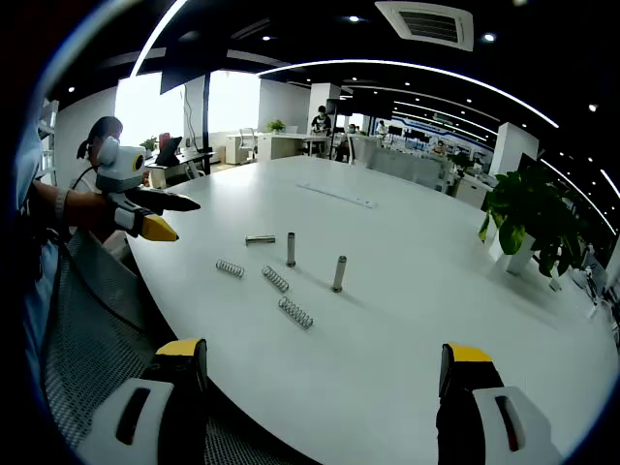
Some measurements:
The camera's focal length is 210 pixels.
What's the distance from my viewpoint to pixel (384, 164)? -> 110.9 cm.
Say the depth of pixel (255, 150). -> 388.6 cm.
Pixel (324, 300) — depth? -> 28.2 cm.
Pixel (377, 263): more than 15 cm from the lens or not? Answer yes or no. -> Yes.
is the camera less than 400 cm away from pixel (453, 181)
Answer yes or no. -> Yes.
